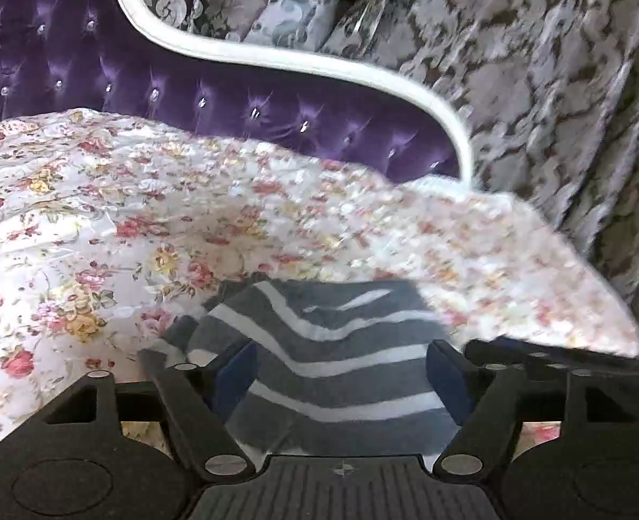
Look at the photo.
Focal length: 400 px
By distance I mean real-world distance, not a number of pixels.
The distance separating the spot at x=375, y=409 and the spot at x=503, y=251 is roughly 19.6 inches.
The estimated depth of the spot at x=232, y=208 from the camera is 17.5 inches.
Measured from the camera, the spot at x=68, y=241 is 11.2 inches away.
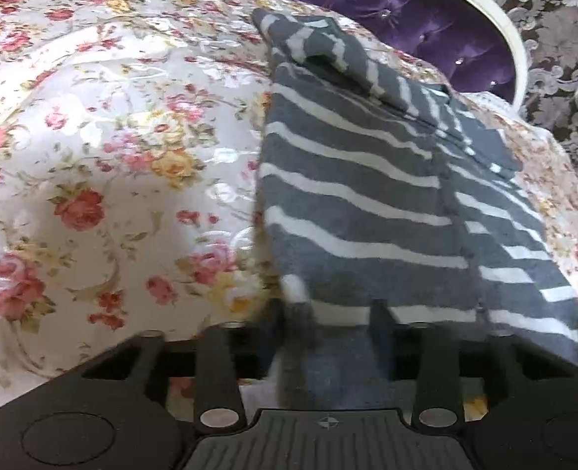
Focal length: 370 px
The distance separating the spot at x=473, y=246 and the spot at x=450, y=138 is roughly 6.7 inches.
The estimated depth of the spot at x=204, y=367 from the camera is 3.2 inches.
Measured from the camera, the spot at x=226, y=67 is 9.6 inches away.
